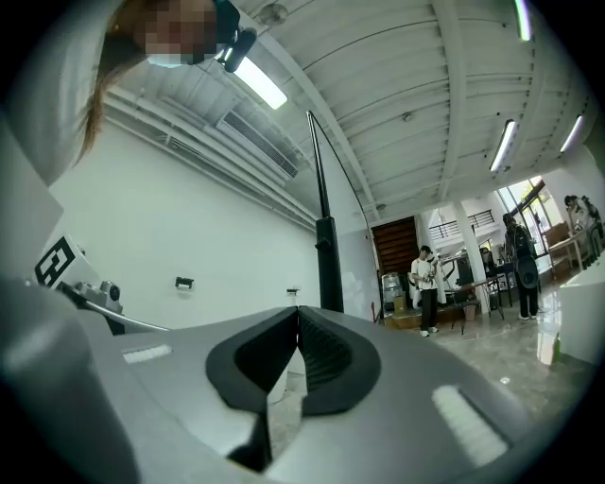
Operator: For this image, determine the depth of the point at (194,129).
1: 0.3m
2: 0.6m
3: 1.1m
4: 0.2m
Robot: 3
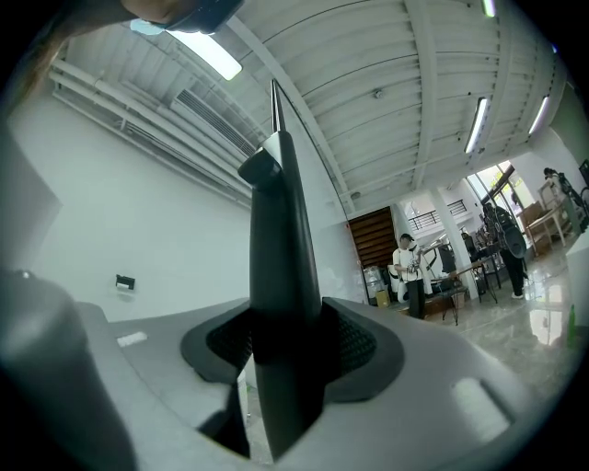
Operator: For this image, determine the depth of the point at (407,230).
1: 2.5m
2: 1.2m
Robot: 1
